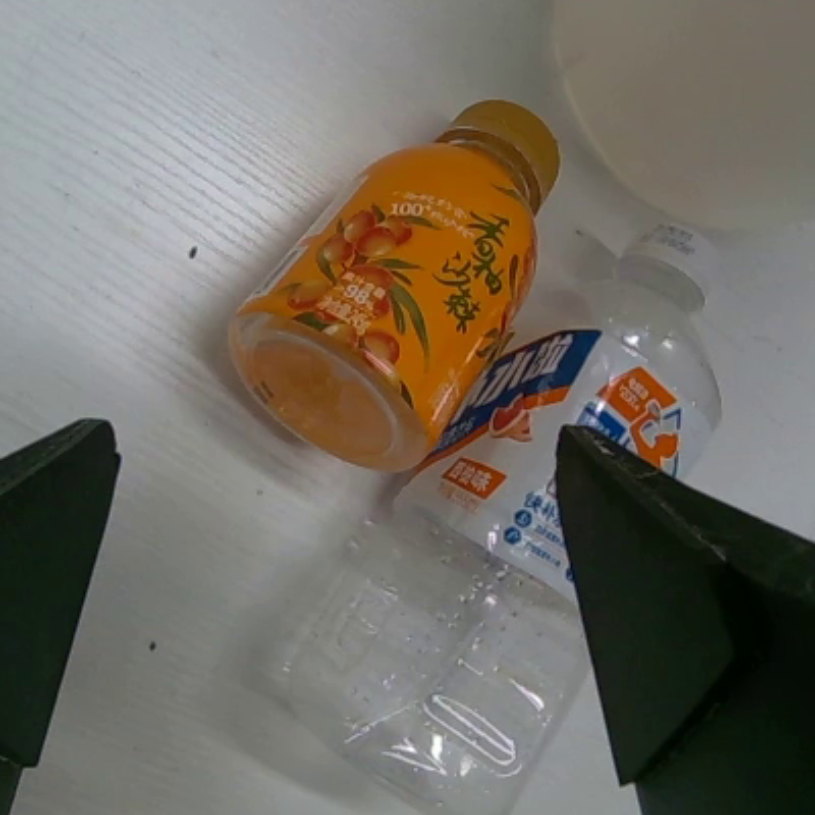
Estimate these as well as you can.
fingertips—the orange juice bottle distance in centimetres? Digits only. 4.5
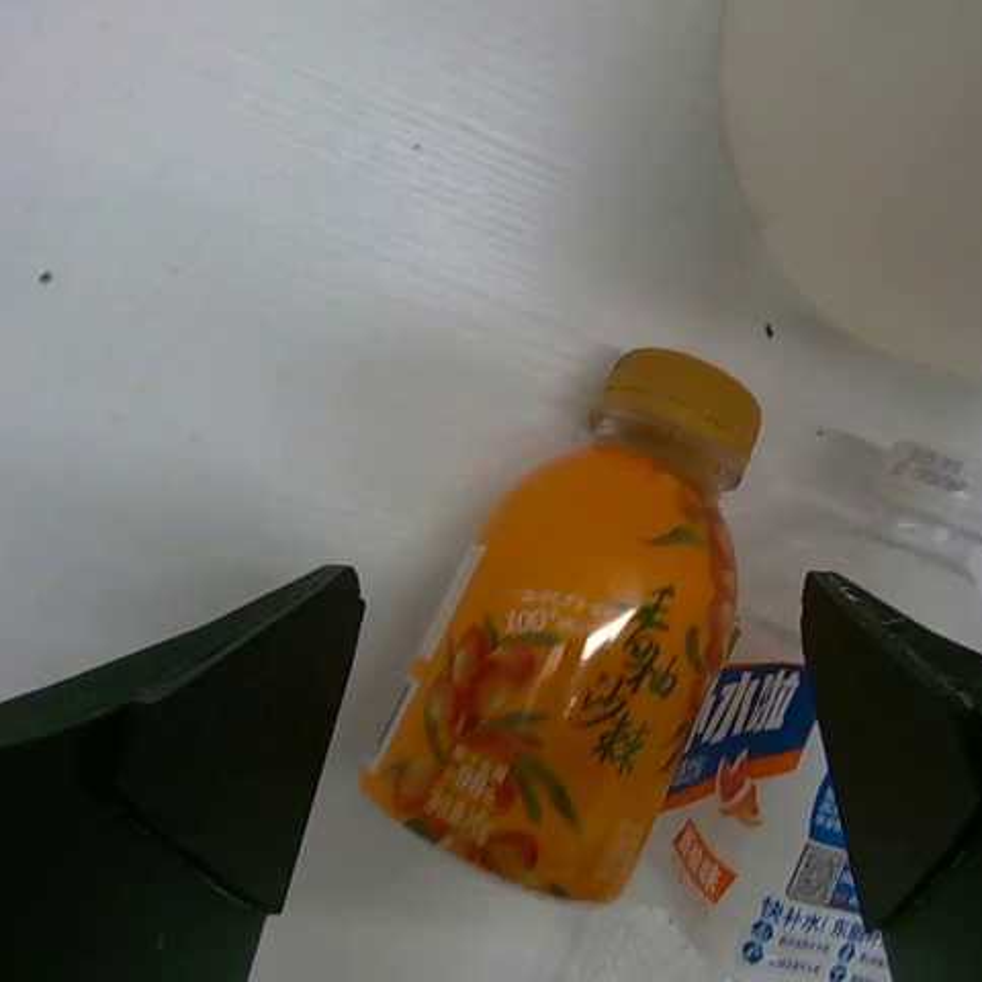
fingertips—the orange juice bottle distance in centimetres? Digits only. 1.3
